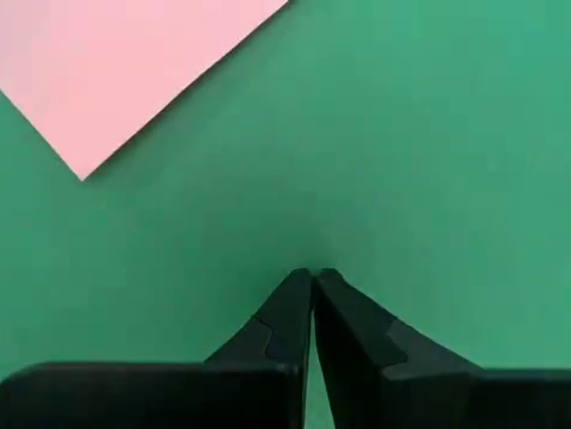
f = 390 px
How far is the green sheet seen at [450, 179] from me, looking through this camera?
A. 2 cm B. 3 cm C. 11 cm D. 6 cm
C.
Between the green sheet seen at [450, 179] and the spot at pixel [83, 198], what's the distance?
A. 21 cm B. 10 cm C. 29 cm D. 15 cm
B.
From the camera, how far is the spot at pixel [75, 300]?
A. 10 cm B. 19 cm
A.
